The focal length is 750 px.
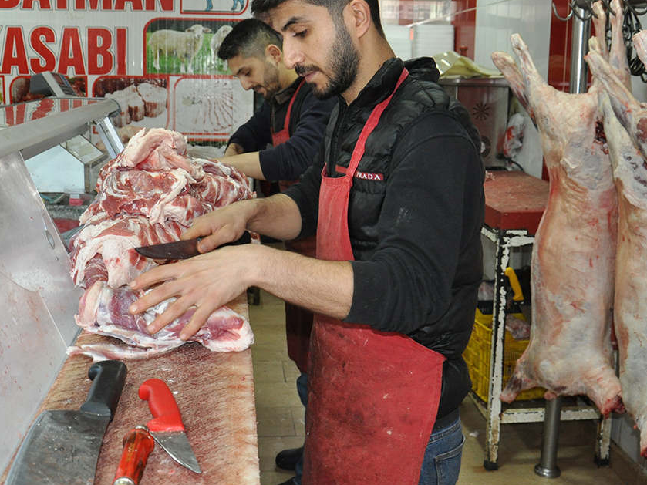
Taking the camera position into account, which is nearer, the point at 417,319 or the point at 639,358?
the point at 417,319

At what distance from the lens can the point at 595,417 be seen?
145 inches

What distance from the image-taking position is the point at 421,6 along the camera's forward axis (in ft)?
22.8

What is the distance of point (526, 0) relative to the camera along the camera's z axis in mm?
4541

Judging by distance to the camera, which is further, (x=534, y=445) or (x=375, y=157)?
(x=534, y=445)

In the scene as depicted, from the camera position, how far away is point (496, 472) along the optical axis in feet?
11.8

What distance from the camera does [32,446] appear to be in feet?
4.09

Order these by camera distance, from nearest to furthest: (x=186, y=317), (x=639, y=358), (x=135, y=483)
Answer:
1. (x=135, y=483)
2. (x=186, y=317)
3. (x=639, y=358)

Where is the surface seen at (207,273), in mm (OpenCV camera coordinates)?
(-222, 59, 1436)

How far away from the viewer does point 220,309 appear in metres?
1.80

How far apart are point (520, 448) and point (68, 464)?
308cm

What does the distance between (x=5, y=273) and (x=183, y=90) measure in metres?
4.47

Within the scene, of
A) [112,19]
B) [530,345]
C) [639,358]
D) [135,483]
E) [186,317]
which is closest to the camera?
[135,483]

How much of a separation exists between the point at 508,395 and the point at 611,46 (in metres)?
1.51

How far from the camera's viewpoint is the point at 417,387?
6.08 feet

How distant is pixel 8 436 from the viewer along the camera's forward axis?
4.39 feet

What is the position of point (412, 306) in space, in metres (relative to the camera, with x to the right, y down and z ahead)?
(0.18, 0.13, 1.52)

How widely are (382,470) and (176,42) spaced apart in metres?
4.64

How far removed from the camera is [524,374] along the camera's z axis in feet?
10.3

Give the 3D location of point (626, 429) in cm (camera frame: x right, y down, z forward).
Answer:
(150, 92, 368)

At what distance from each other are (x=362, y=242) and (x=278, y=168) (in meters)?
1.40

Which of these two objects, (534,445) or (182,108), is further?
(182,108)

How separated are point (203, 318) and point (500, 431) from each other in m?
2.89
